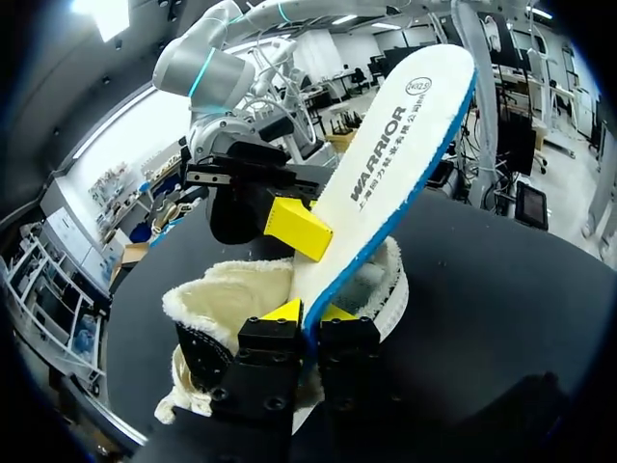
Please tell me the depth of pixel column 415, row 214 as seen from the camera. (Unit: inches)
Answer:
approx. 8.7in
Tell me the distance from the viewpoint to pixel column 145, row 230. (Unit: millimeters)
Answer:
approx. 2946mm
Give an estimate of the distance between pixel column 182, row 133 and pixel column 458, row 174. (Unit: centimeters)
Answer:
approx. 468.0cm
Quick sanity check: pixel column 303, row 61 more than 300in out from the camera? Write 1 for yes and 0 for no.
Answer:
0
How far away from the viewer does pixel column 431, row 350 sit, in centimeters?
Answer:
approx. 11.4cm
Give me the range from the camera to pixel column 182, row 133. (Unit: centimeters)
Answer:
approx. 341.6cm
